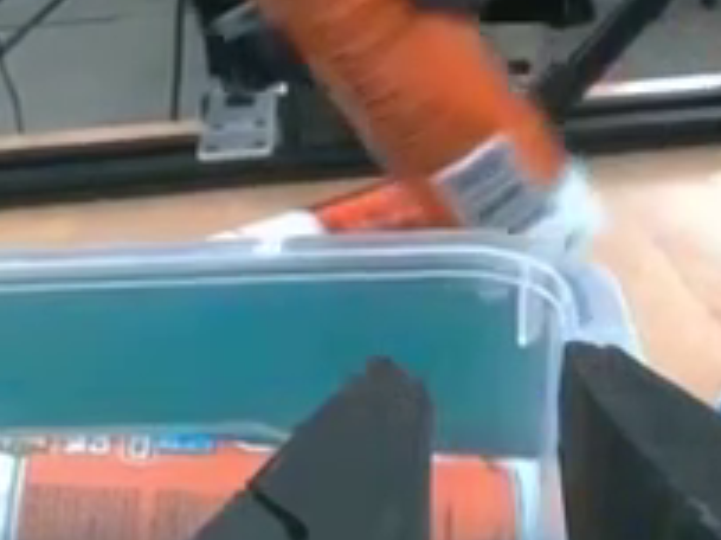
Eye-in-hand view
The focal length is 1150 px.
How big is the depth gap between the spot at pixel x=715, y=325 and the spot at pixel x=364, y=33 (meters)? approximately 0.237 meters
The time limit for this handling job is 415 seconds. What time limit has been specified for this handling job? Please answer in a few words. 415 seconds.
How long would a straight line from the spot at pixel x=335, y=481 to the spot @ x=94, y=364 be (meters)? approximately 0.199 meters
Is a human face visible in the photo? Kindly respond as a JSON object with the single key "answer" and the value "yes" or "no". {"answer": "no"}
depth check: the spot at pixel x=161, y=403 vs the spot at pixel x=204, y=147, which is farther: the spot at pixel x=204, y=147
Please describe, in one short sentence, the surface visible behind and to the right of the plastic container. It is a light tan surface resembling wood.
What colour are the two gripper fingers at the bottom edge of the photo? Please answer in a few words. Dark grey or black.
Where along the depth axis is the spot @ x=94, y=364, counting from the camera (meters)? approximately 0.267 meters
